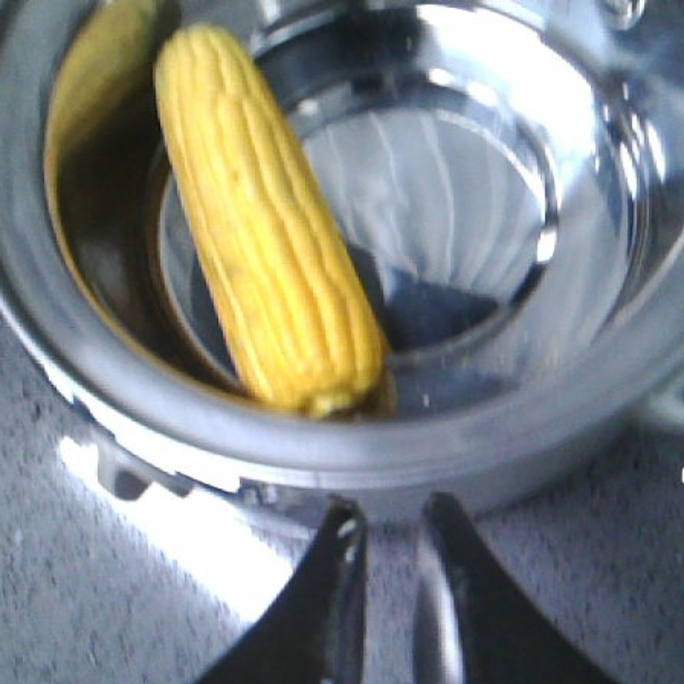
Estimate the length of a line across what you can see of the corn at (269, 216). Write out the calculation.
Physical span ~ 4.7 cm
Opposite edges: (197, 247), (323, 194)
Span in the image = sqrt((323 - 197)**2 + (247 - 194)**2) = 137 px
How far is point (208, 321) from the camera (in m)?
0.278
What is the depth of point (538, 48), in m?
0.297
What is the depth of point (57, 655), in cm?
30.4
